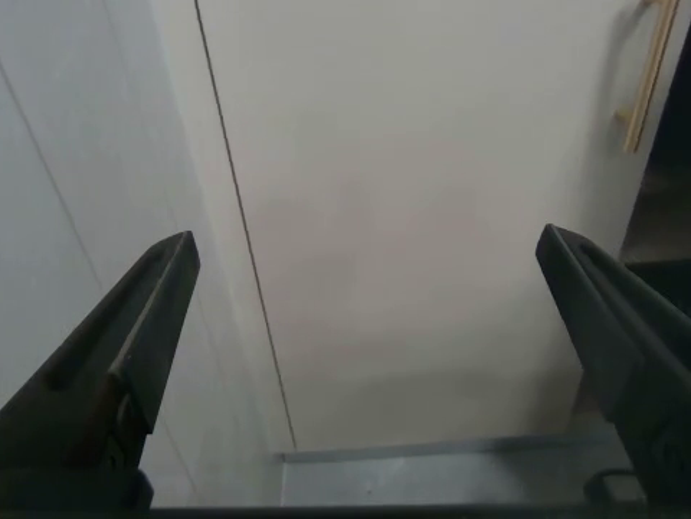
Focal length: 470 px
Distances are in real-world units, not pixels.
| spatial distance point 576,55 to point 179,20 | 40.0 cm |
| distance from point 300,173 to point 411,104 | 14.4 cm |
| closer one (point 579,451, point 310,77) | Point 310,77 |
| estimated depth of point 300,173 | 53.9 cm |
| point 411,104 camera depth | 51.5 cm |
